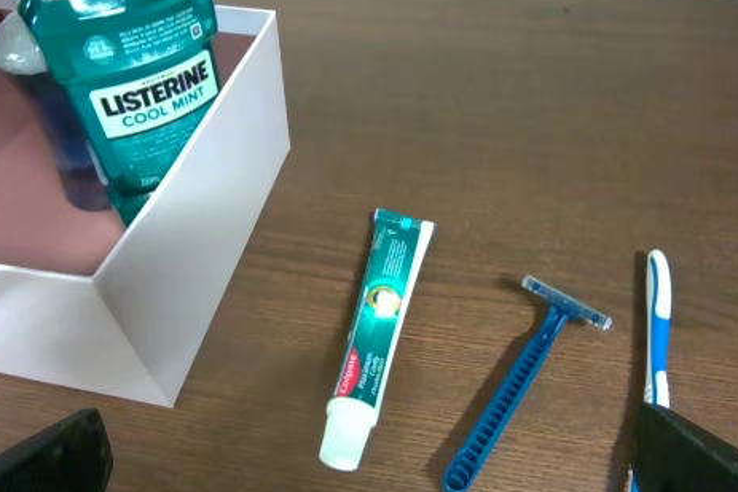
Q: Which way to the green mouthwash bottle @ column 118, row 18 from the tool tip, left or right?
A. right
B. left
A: B. left
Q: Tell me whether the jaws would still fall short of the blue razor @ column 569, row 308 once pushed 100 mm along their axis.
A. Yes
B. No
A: A. Yes
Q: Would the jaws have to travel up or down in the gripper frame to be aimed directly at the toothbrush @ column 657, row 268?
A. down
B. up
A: A. down
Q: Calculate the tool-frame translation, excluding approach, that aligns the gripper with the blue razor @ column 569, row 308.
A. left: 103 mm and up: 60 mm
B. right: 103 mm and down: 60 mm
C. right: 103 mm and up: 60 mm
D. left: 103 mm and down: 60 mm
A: B. right: 103 mm and down: 60 mm
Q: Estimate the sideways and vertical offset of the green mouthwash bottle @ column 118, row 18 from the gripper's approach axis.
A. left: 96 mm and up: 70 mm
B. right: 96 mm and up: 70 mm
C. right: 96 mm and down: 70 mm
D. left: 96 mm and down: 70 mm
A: A. left: 96 mm and up: 70 mm
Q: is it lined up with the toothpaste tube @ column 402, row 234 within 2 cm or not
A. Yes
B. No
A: B. No
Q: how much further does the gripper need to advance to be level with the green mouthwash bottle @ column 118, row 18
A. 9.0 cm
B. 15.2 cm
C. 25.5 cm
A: B. 15.2 cm
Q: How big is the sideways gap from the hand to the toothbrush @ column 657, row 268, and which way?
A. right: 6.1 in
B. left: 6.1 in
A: A. right: 6.1 in
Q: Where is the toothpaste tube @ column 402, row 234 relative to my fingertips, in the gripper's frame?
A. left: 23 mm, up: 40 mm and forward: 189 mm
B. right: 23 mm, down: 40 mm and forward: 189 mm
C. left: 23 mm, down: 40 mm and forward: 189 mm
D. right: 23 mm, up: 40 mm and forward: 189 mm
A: B. right: 23 mm, down: 40 mm and forward: 189 mm
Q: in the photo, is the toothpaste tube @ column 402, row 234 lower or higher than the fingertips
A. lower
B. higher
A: B. higher
